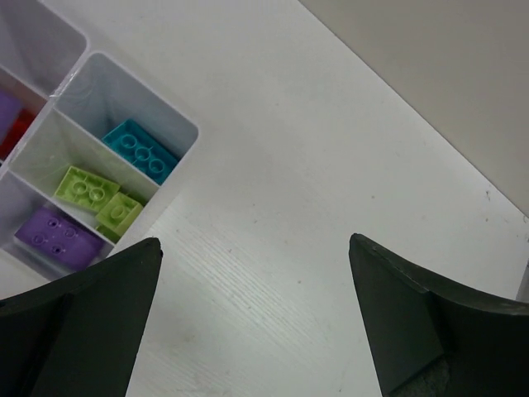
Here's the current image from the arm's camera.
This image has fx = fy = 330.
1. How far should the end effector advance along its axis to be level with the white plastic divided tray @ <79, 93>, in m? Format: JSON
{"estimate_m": 0.136}
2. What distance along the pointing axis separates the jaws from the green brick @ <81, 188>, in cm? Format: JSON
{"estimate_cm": 12.8}
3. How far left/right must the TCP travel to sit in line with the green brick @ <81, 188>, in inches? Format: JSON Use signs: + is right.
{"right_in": -6.7}
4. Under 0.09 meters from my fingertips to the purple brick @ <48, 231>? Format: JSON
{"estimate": false}
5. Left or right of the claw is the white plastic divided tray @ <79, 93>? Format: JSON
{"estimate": "left"}
